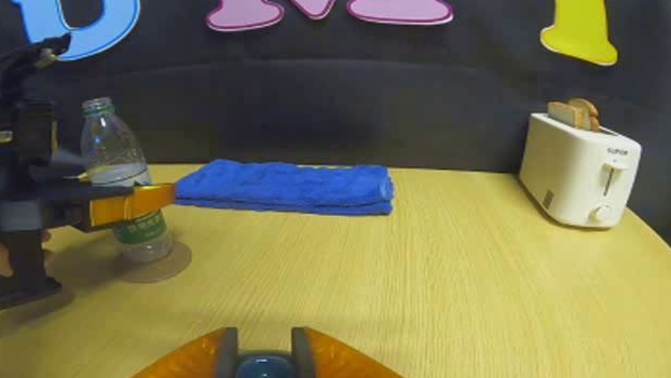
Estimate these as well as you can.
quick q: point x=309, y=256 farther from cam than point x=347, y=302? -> Yes.
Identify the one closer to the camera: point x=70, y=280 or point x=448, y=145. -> point x=70, y=280
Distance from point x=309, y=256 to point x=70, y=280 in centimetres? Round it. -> 30
